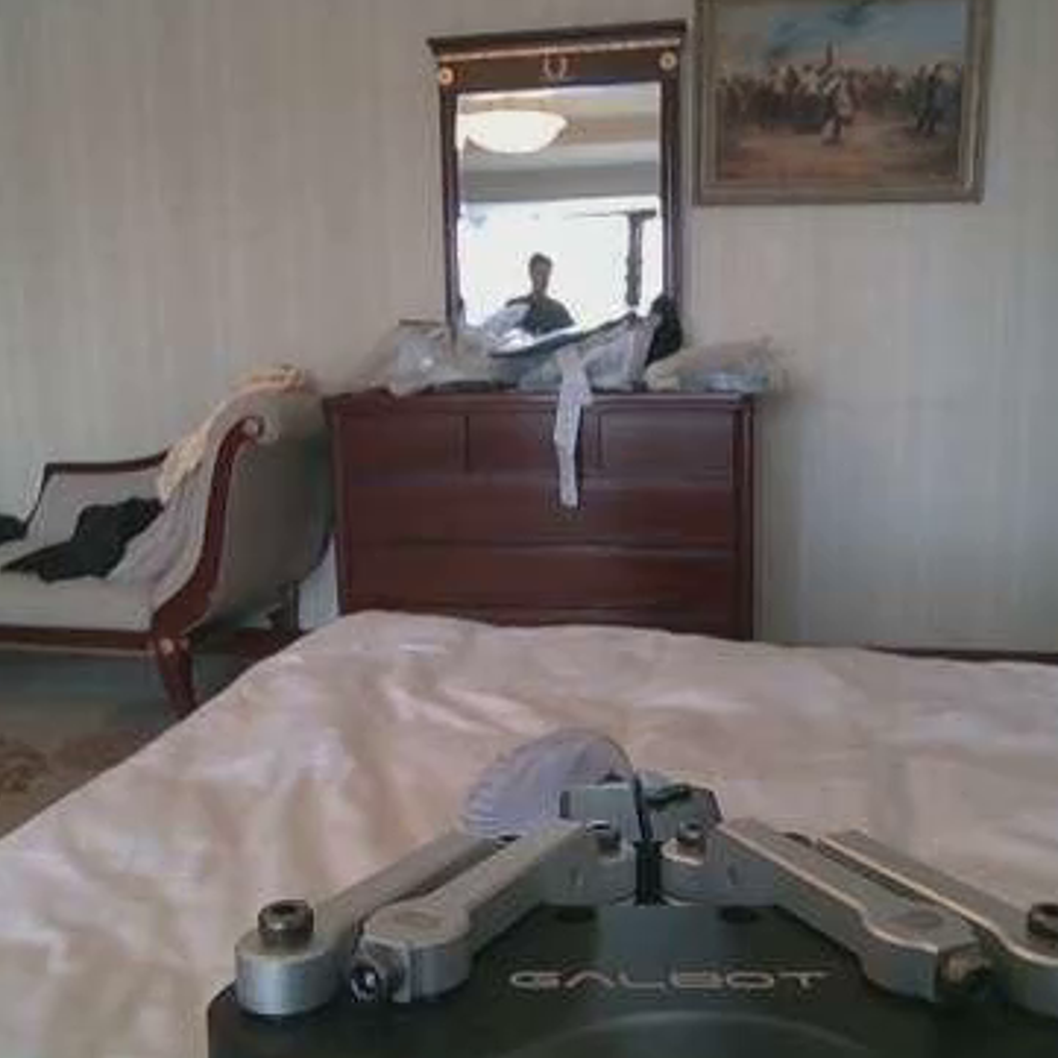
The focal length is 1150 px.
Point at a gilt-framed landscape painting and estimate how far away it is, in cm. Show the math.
Location: (842, 83)
Endpoints: (696, 86), (983, 86)
Size in the image = 983 - 696 = 287 px
Actual size ≈ 79.6 cm
Distance from the camera = focal length × actual size / size in the image = 1150 × 79.6 / 287 = 319.0 cm
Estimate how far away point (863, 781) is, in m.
1.10
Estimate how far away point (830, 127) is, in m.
3.25
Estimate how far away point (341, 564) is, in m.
3.24
